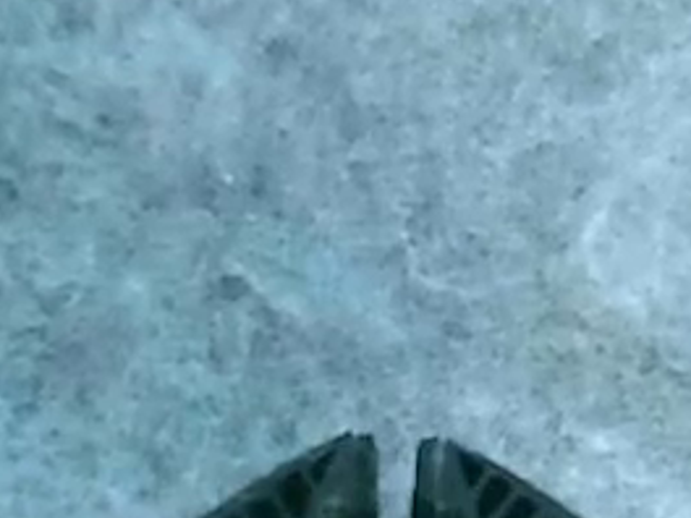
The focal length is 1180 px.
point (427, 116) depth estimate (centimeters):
13
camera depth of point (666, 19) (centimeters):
13
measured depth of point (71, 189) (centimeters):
13
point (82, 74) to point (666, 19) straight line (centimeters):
7
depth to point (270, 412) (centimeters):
13
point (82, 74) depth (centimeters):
13
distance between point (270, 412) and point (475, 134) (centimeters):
4
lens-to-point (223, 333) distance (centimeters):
13
